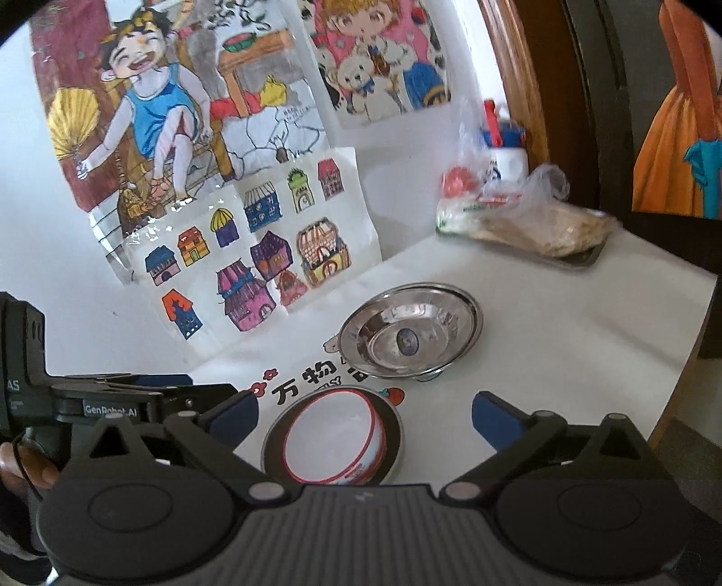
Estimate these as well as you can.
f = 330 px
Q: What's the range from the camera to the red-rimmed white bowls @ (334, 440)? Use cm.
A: It's about 25.6 cm away.
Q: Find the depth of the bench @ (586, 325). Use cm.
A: Its depth is about 33.1 cm.
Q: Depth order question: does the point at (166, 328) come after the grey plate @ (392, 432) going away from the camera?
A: Yes.
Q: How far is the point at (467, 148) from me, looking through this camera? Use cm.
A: Its depth is about 53.5 cm.
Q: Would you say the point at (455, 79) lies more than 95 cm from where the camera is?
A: No.
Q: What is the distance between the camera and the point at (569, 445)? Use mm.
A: Roughly 74 mm from the viewpoint.
